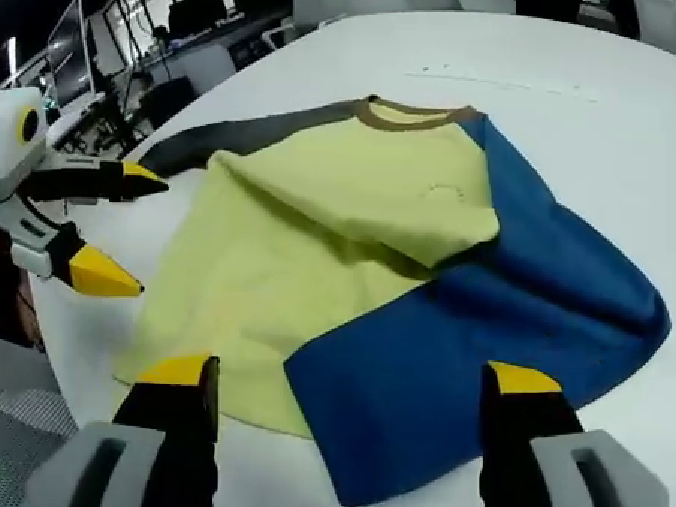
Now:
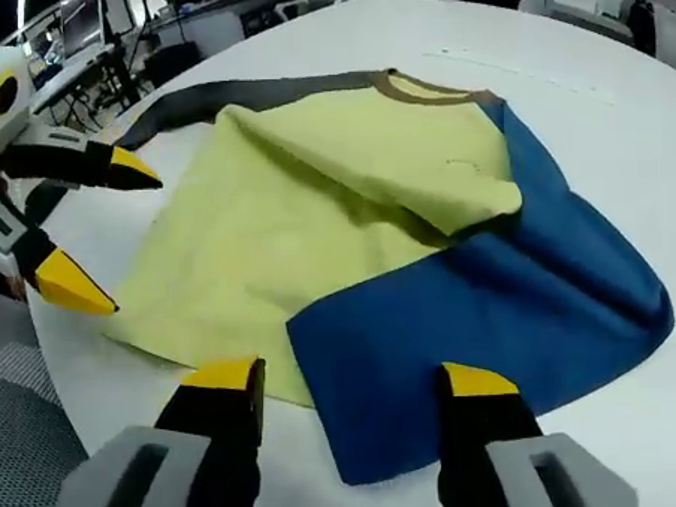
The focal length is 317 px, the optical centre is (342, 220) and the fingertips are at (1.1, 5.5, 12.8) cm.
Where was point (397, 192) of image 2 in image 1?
[376, 230]
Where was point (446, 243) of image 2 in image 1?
[429, 275]
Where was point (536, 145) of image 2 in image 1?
[518, 160]
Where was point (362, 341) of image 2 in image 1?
[352, 377]
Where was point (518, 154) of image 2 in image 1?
[498, 174]
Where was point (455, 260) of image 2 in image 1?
[439, 292]
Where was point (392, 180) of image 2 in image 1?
[372, 218]
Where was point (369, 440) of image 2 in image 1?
[365, 467]
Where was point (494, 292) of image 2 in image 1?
[480, 320]
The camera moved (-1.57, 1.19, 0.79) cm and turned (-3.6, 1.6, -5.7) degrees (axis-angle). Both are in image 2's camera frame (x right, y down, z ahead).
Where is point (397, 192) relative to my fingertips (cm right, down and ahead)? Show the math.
Match in image 1: (376, 230)
Lens distortion: small
With the camera's turn undone = (376, 230) rotated by (3.6, -1.6, 5.7) degrees = (367, 213)
Disparity in x = 367 - 397 = -30 px
Pixels from centre = 367 - 342 = 25 px
Depth = (focal length × move right - pixels from centre × move ahead) / disparity = (317 × (-1.57) - 25 × 0.79) / (-30) = (-497.69 - 19.75) / (-30) = -517.44 / (-30) = 17.2 cm
Right of the camera = (x - centre x) × depth / focal length = (397 - 342) × 17.2 / 317 = 3.0 cm
Down from the camera = (y - centre y) × depth / focal length = (192 - 220) × 17.2 / 317 = -1.5 cm
Offset = (right, down, depth) - fingertips = (3.0, -1.5, 17.2) - (1.1, 5.5, 12.8) = (1.9, -7.0, 4.4) cm
Would closing now pinch that exact spot? no
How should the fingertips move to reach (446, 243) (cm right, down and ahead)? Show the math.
Match in image 1: (429, 275)
Lens distortion: small
With the camera's turn undone = (429, 275) rotated by (3.6, -1.6, 5.7) degrees = (414, 262)
Disparity in x = 414 - 446 = -32 px
Pixels from centre = 414 - 342 = 72 px
Depth = (focal length × move right - pixels from centre × move ahead) / disparity = (317 × (-1.57) - 72 × 0.79) / (-32) = (-497.69 - 56.88) / (-32) = -554.57 / (-32) = 17.3 cm
Right of the camera ≈ 5.9 cm
Down from the camera ≈ 1.3 cm
Offset = (right, down, depth) - fingertips = (5.9, 1.3, 17.3) - (1.1, 5.5, 12.8) = (4.8, -4.2, 4.5) cm
Would closing now pinch that exact spot? no
